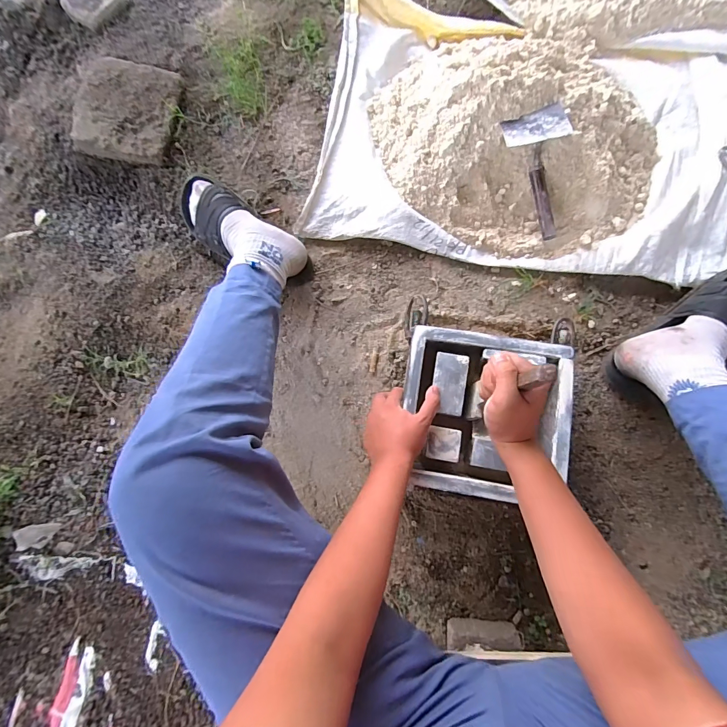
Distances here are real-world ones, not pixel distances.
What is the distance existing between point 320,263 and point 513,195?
0.39 meters

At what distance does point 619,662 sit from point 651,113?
0.91m

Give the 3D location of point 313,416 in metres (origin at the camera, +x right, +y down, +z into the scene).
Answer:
(-0.097, 0.101, 0.723)

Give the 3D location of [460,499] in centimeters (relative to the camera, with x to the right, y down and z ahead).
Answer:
(16.8, 23.7, 65.6)

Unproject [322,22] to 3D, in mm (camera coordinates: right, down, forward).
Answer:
(-89, -735, 812)

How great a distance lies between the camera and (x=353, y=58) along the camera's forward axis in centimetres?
77.3

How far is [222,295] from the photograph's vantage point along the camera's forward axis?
556 mm

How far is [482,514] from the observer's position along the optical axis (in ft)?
2.14

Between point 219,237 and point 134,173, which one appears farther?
point 134,173

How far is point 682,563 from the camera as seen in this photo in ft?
2.06

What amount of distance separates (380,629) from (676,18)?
3.812ft

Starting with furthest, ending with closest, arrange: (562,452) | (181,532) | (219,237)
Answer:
(219,237), (562,452), (181,532)

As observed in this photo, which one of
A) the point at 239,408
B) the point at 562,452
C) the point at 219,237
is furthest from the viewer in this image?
the point at 219,237

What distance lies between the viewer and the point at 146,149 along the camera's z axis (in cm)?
76.8

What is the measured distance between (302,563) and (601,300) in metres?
0.68

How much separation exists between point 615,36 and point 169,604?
45.82 inches

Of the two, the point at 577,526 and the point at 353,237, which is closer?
the point at 577,526

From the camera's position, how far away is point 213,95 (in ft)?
2.63

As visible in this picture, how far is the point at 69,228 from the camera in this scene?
81.7 cm

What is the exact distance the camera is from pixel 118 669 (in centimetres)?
64.5

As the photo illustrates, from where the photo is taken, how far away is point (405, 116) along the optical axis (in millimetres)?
728

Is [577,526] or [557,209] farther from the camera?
[557,209]

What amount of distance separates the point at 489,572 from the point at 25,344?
3.280 ft
